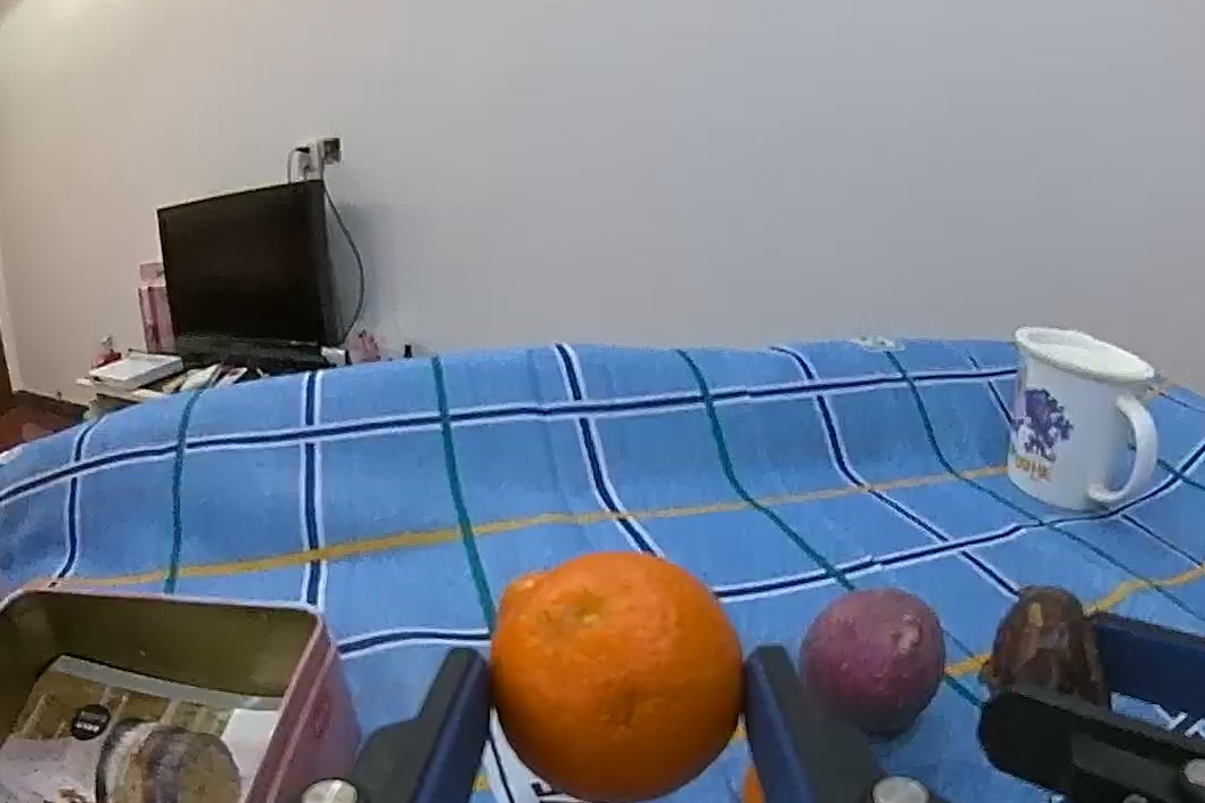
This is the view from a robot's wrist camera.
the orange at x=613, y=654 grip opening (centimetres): 4
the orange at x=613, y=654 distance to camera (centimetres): 11
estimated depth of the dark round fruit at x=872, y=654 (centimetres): 20
